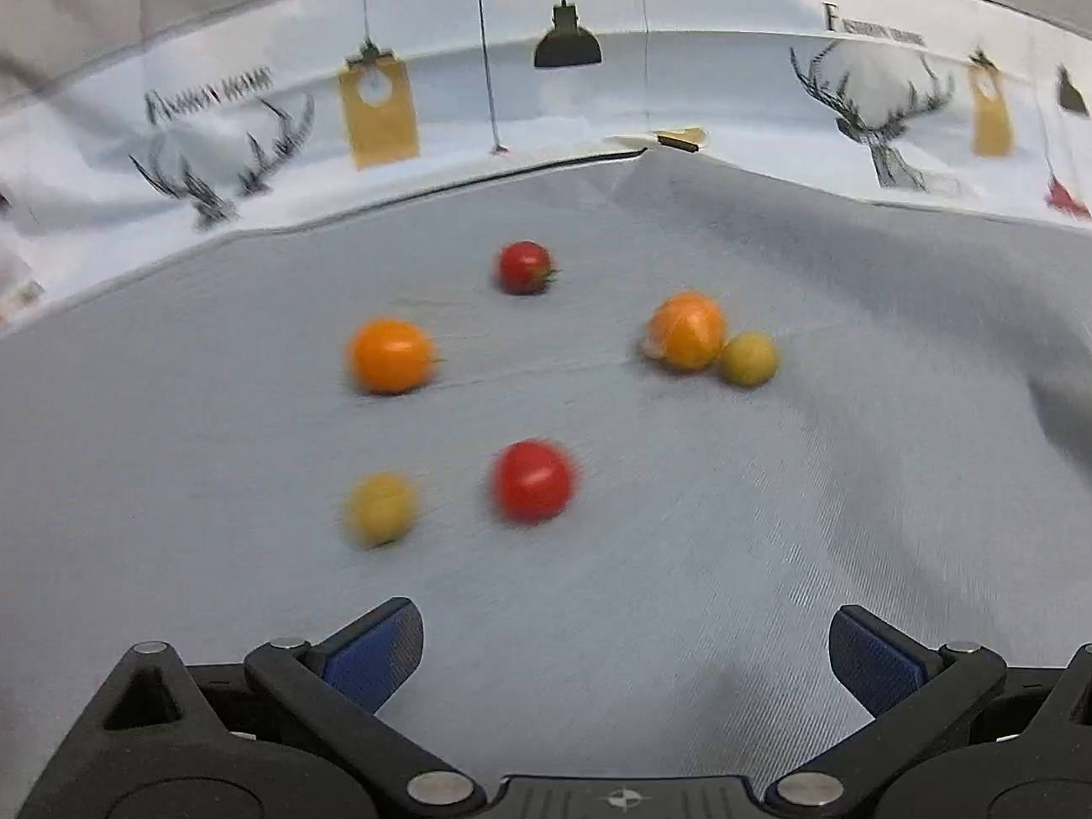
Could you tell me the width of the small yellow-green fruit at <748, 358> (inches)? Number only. 1.2
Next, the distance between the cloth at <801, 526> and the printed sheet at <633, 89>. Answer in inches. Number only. 17.0
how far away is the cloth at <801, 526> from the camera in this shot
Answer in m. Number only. 0.229
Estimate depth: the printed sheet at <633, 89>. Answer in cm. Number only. 48.0
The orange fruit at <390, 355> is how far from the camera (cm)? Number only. 26.7
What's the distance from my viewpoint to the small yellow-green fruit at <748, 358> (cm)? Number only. 28.6
